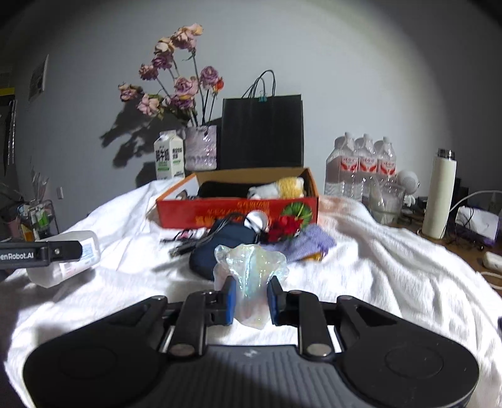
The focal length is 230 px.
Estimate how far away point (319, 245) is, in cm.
30.2
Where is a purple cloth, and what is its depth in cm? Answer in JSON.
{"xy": [311, 245], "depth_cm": 30.6}
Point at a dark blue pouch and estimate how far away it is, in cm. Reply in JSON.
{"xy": [204, 258], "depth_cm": 27.0}
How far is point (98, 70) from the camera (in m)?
0.821
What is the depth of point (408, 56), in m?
0.481
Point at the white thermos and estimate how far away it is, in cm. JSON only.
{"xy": [439, 197], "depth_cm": 39.5}
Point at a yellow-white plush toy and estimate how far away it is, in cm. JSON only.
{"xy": [282, 188], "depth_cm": 45.0}
